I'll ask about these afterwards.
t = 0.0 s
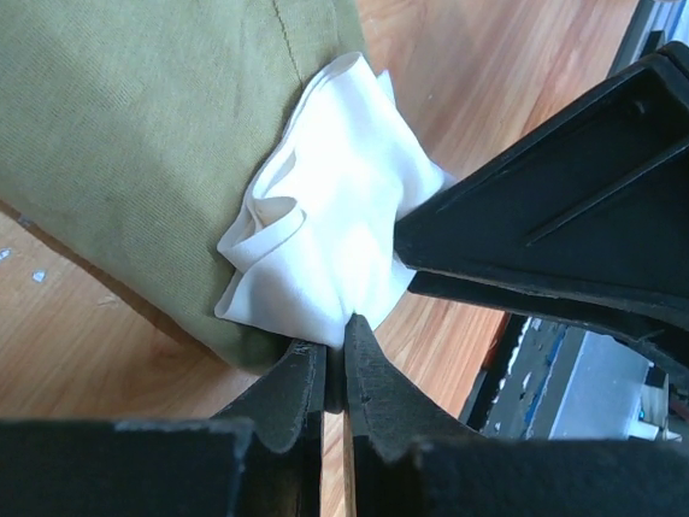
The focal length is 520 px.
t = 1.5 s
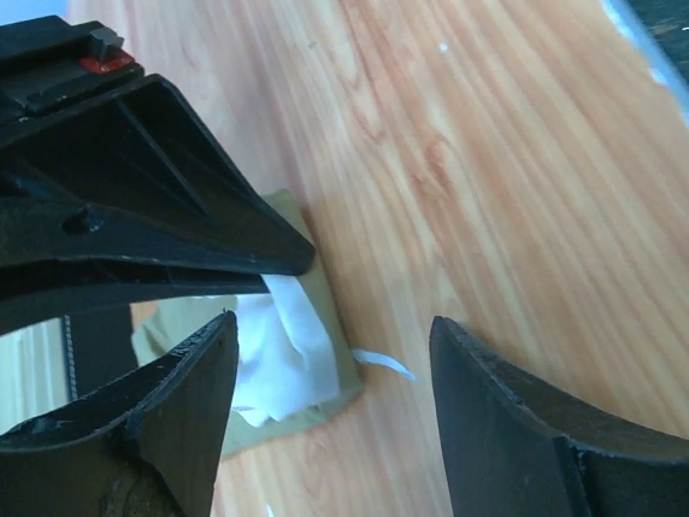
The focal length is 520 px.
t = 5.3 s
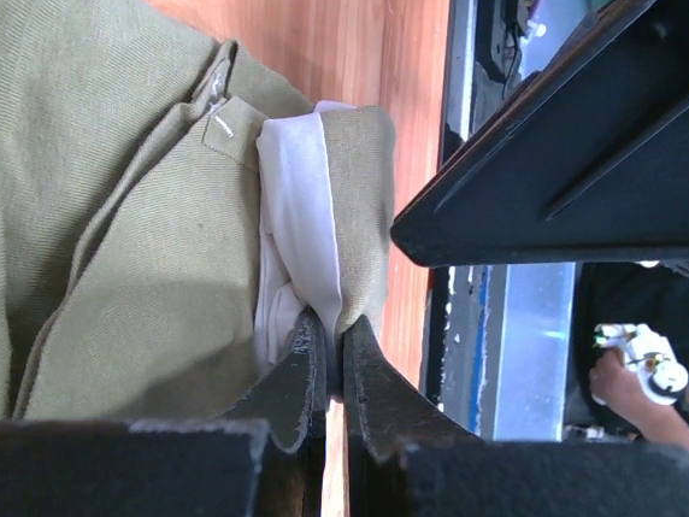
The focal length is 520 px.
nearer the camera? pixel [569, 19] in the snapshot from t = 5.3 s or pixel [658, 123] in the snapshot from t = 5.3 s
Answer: pixel [658, 123] in the snapshot from t = 5.3 s
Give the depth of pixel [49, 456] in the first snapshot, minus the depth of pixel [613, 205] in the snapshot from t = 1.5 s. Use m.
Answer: -0.083 m
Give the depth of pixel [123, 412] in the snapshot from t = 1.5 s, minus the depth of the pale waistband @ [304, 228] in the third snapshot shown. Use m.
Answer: -0.052 m
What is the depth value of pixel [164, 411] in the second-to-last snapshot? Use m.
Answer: 0.080 m
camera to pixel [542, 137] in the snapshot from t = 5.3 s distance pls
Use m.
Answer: 0.118 m
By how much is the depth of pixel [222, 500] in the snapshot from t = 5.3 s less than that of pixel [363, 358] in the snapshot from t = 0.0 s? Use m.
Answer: 0.075 m
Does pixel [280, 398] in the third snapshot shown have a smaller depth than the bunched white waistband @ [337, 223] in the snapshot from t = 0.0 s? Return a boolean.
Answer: true
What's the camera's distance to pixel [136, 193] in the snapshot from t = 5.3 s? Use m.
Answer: 0.106 m
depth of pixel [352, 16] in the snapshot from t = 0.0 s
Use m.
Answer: 0.149 m
